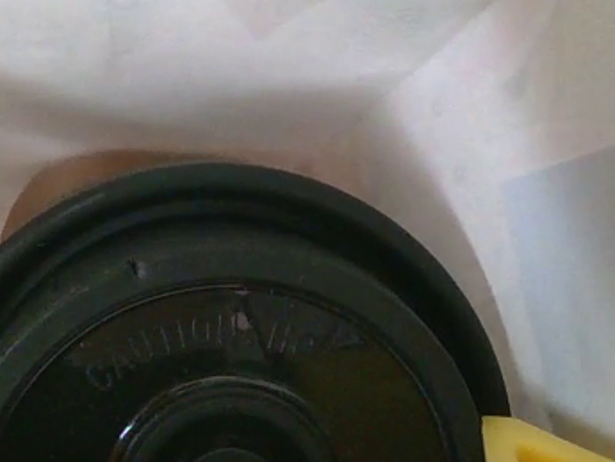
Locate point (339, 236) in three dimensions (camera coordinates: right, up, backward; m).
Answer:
(0.004, -0.001, -0.102)

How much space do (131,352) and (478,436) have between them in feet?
0.144

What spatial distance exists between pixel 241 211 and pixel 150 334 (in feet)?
0.075

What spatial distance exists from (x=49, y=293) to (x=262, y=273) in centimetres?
2.7

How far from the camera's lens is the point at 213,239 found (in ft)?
0.280

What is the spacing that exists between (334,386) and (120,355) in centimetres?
2.6

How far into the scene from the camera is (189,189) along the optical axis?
94 millimetres

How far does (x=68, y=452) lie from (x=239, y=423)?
21mm

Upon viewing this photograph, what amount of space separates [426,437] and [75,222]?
52 millimetres

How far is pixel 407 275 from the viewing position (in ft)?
0.338

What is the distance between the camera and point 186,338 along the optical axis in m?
0.084

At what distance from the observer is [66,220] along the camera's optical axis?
91mm

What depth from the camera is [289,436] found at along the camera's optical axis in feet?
0.281

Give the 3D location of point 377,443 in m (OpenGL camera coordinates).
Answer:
(0.008, -0.026, -0.089)

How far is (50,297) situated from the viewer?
0.272ft

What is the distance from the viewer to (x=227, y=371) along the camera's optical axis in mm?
85

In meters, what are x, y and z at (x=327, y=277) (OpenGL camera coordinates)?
(0.002, -0.006, -0.087)

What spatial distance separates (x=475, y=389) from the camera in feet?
0.344
